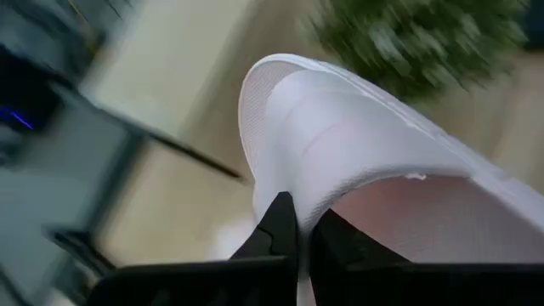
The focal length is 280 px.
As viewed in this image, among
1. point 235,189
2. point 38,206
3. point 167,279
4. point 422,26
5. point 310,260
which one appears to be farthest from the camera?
point 38,206

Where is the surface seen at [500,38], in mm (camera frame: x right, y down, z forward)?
(169, -88, 203)

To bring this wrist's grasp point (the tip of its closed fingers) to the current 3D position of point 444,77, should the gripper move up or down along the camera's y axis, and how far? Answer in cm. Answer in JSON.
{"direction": "up", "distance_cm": 8.1}

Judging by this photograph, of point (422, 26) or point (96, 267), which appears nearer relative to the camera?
point (422, 26)

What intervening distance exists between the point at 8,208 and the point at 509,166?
2886 mm

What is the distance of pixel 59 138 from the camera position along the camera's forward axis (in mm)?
2067

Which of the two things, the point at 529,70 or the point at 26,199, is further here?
the point at 26,199

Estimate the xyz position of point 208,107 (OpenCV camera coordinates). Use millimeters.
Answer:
(-115, -85, 483)

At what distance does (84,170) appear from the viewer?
6.157 ft

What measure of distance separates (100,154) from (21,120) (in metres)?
0.659

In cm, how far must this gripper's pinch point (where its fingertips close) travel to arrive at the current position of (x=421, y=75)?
17.6

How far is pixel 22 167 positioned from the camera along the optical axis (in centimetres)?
213.4

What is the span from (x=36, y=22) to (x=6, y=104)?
704mm

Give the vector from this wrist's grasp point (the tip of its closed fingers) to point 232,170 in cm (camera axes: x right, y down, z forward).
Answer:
(-7.5, 0.3, 31.6)

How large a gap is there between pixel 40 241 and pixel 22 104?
95.5 centimetres

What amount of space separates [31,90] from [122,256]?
215.5 centimetres

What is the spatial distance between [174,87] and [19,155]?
8.815 ft

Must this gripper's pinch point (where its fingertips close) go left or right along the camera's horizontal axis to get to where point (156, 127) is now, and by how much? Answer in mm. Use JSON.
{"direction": "left", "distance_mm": 142}

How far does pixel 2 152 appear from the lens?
7.169 ft

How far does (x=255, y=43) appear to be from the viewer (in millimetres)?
489

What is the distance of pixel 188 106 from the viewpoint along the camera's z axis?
1.011 ft

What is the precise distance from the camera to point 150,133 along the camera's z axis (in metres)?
0.315

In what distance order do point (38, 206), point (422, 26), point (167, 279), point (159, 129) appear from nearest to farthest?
point (167, 279)
point (422, 26)
point (159, 129)
point (38, 206)

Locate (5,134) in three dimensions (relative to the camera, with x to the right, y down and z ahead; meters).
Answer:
(-2.171, -0.171, 2.199)

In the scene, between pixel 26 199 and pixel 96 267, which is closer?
pixel 96 267

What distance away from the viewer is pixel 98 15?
2312 mm

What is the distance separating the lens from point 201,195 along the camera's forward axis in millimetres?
431
